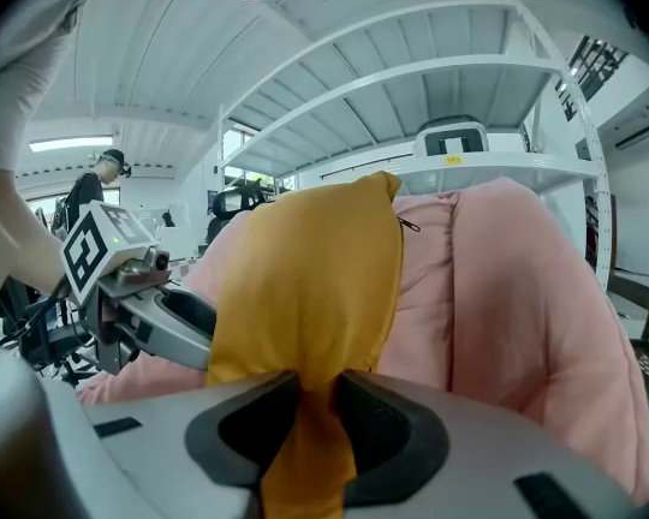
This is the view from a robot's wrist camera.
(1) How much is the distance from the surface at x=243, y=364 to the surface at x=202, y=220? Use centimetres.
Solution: 461.2 centimetres
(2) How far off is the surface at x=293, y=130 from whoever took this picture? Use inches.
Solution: 36.9 inches
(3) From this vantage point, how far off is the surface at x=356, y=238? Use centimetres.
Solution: 12.0 centimetres
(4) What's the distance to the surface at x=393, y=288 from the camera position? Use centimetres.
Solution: 11.5 centimetres
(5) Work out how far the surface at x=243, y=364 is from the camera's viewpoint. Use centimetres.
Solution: 10.4 centimetres
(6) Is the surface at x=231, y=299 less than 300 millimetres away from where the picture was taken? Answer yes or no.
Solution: yes
